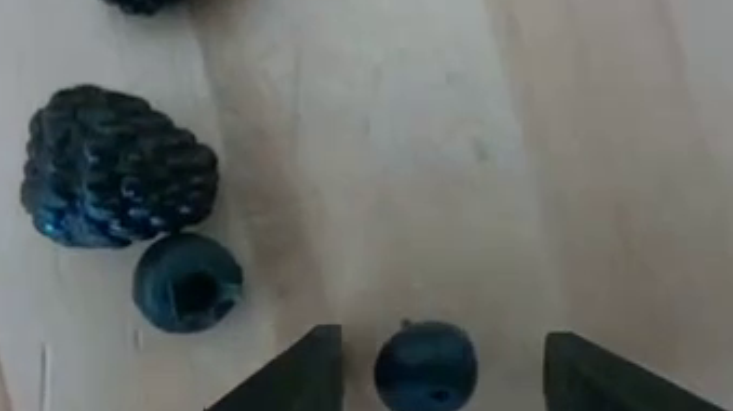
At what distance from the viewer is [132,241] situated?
10.1 centimetres

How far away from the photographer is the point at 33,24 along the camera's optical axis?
11.3cm

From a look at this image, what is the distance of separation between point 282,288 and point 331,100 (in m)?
0.031

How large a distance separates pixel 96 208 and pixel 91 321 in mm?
24

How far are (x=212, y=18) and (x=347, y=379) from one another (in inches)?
2.40

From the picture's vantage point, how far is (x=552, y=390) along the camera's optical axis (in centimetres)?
10.1

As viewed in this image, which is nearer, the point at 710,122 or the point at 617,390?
the point at 617,390

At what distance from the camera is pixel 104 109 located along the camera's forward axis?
0.098 meters

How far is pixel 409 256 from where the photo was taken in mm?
110

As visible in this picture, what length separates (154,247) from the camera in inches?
4.07

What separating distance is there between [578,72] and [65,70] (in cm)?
8.1

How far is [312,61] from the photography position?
11.2cm

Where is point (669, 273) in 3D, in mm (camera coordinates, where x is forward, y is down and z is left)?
(110, 11, -48)

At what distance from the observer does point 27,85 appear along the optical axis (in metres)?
0.112

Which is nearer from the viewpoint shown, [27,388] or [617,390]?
[617,390]

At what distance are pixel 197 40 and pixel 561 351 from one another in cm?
7.3

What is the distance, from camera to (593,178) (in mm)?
111

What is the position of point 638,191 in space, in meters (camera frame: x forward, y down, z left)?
(0.111, -0.002, -0.043)

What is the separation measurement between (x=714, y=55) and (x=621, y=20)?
1.6 cm

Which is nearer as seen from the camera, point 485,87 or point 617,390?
point 617,390

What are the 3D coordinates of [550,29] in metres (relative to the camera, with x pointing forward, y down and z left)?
(0.112, -0.028, -0.029)
